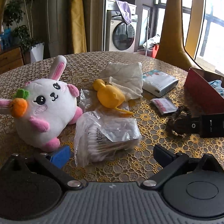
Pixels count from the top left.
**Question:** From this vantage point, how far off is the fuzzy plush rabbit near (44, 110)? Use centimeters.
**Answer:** 13.9 centimeters

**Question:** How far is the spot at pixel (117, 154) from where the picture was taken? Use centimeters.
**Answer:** 17.3 centimeters

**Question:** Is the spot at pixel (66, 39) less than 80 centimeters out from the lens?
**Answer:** No

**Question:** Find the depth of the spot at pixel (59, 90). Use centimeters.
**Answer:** 15.9 centimeters

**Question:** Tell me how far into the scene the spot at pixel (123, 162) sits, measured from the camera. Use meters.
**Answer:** 0.163 meters

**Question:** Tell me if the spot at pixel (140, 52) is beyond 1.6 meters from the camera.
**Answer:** Yes

